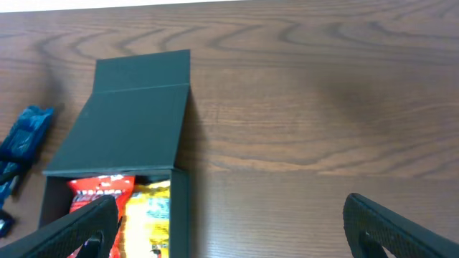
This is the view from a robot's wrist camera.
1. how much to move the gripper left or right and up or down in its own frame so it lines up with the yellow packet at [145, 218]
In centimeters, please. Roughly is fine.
It's 12 cm to the left and 19 cm down in the gripper's frame.
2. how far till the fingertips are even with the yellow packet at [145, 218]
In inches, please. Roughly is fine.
Looks like 7 in.
